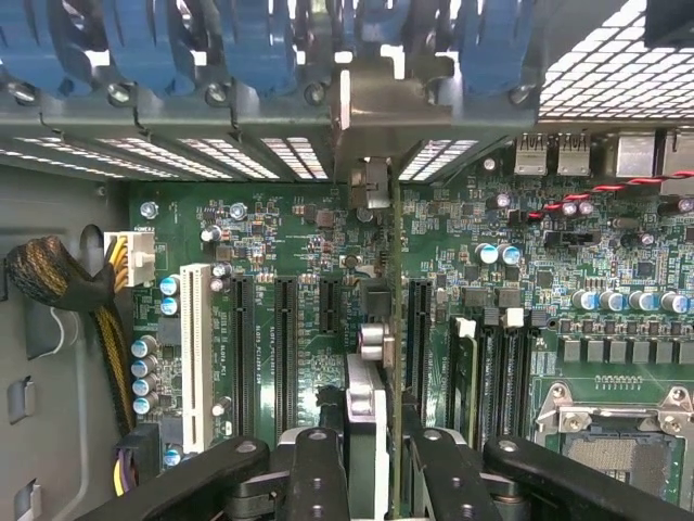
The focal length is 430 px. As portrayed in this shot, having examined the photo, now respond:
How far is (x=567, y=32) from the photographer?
0.086m

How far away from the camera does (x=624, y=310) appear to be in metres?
0.196

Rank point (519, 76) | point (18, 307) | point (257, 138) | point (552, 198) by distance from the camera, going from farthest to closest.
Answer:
point (552, 198), point (18, 307), point (257, 138), point (519, 76)

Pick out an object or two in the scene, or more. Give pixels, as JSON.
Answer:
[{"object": "gpu", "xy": [368, 403]}]

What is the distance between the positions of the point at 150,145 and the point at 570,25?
0.101m

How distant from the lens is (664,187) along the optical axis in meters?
0.164

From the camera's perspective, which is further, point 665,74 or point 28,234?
point 28,234

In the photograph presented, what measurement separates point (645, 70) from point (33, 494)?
23.7 centimetres

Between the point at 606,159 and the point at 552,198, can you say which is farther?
the point at 552,198

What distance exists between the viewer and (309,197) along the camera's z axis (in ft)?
0.643

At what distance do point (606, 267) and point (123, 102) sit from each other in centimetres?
20.0

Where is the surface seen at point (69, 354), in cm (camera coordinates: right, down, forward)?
(-11.2, 3.6, 17.1)

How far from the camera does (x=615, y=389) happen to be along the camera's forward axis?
199mm

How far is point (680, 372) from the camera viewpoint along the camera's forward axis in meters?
0.198

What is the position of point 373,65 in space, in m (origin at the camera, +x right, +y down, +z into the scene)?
(0.005, -0.040, 0.084)

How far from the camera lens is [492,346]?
0.197 meters

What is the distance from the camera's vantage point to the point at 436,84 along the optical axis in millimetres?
84

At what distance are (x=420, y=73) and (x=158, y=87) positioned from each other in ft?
0.165
